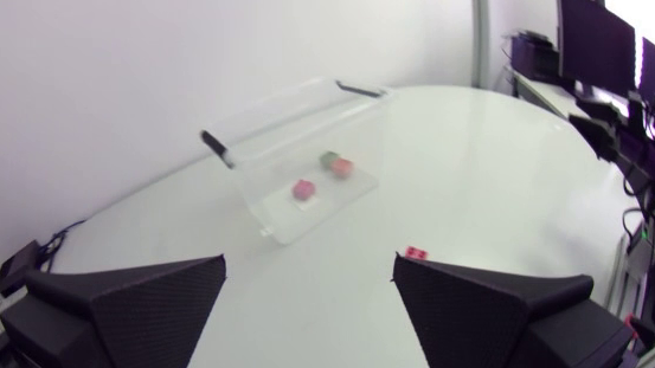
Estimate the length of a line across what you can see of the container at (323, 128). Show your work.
Actual size ≈ 23.5 cm
Opposite edges: (282, 92), (351, 201)
Size in pixels = sqrt((351 - 282)^2 + (201 - 92)^2) = 129 px
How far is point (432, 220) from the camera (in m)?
0.40
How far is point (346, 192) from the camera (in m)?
0.45
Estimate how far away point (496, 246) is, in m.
0.34
